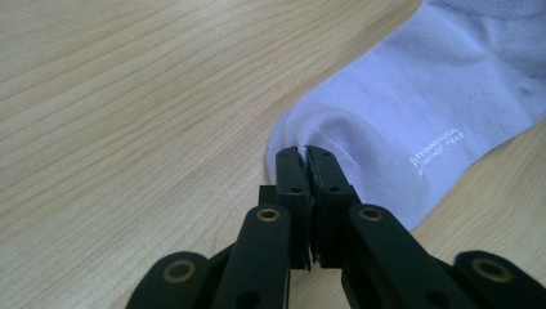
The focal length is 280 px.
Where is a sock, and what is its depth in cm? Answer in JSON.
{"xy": [441, 93], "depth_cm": 16.2}
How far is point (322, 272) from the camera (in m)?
0.121
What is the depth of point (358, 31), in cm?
18.1
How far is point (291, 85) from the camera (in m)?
0.158
